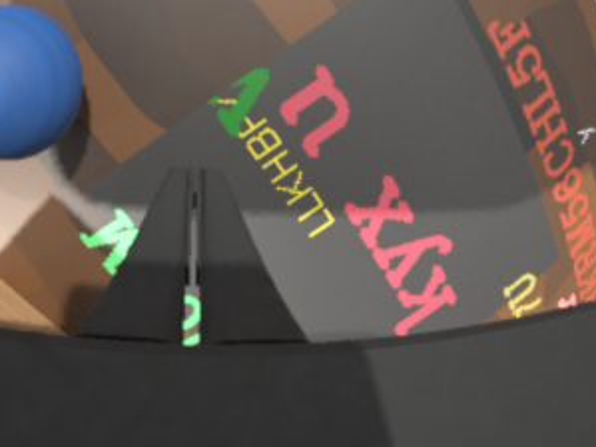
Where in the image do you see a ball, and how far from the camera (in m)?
[6, 82], 0.066 m

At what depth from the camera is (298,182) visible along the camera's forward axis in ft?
0.39

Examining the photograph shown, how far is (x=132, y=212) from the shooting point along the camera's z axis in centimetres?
11.2

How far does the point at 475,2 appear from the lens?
0.11 metres

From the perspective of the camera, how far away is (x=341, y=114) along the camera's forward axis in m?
0.11

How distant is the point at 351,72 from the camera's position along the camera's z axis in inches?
4.31

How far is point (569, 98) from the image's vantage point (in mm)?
127
